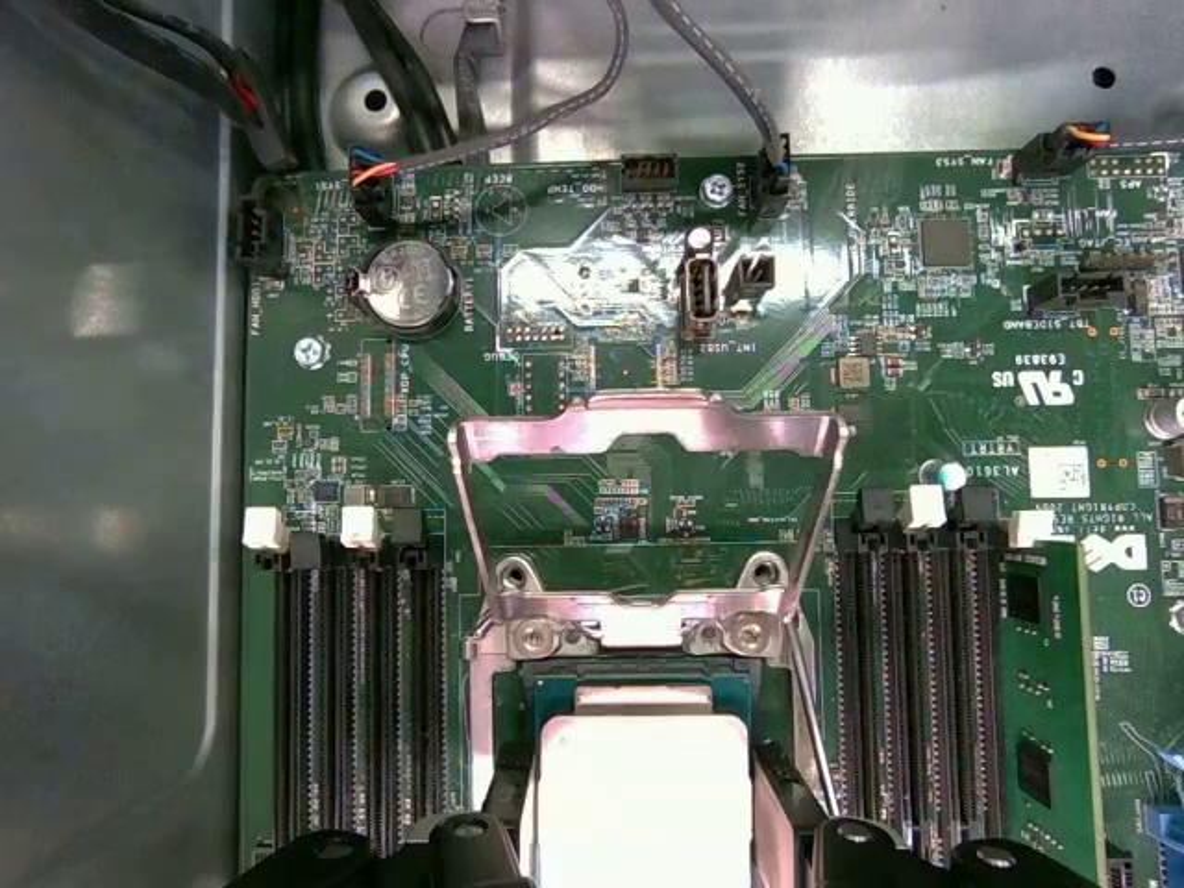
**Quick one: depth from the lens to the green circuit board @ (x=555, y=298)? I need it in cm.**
Around 16.9 centimeters.

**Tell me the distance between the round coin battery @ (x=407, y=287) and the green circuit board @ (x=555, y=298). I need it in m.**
Around 0.033 meters.

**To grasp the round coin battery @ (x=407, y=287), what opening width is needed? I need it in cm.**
Around 2.1 centimeters.

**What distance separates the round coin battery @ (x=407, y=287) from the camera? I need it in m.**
Around 0.163 meters.

